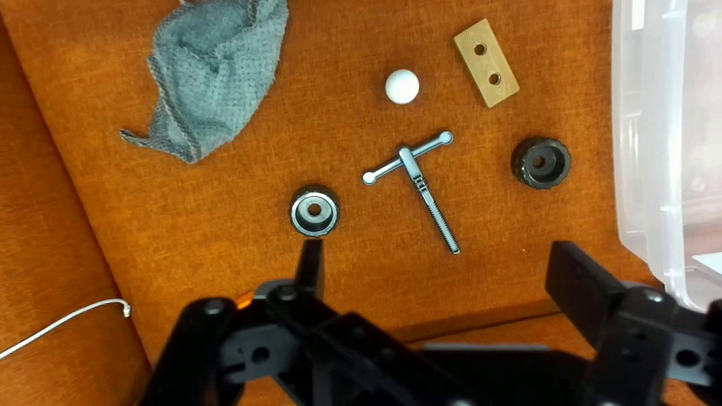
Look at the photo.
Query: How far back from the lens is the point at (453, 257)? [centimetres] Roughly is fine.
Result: 52
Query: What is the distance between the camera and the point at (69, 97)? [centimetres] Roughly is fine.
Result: 46
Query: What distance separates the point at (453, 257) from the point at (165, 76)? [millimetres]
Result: 382
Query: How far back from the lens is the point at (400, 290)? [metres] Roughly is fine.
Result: 0.53
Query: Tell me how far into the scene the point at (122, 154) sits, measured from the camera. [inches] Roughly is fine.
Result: 19
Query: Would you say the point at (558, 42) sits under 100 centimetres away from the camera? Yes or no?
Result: Yes
